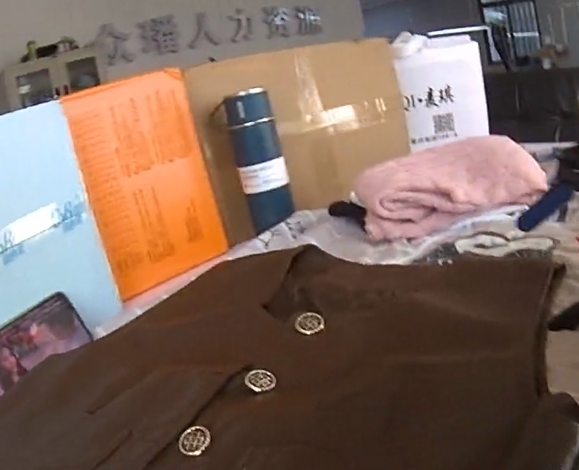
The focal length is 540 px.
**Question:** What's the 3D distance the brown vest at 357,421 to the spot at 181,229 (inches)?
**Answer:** 20.5in.

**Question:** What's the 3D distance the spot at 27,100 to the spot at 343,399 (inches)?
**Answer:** 155.1in.

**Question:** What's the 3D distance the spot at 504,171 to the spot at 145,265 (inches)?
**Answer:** 18.5in.

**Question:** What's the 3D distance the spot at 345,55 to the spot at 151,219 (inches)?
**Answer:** 17.1in.

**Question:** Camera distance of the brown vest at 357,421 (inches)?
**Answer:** 10.7in.

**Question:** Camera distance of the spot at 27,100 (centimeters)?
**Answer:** 352.7cm.

